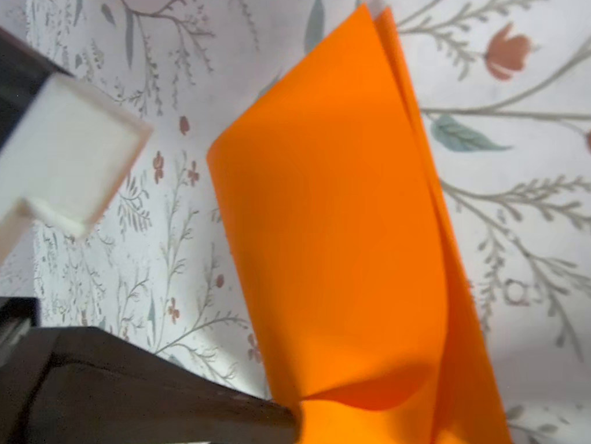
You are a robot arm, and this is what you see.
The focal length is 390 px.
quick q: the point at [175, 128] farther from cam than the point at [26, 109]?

yep

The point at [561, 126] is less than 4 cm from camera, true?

nope

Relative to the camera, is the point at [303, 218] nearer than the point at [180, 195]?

yep

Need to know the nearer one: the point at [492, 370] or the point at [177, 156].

the point at [492, 370]

